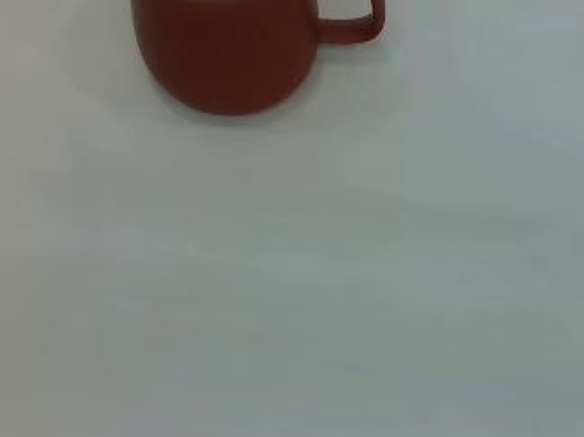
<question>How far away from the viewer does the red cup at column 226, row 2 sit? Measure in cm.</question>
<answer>50.9</answer>
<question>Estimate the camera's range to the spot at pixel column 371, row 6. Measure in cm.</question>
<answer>61.9</answer>
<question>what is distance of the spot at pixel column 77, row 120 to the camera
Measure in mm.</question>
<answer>589</answer>
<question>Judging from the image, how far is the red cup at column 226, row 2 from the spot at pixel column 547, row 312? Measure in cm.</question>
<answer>20.9</answer>
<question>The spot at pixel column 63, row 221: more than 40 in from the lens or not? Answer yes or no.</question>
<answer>no</answer>
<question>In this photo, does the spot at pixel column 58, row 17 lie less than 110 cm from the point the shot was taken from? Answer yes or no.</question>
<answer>yes</answer>
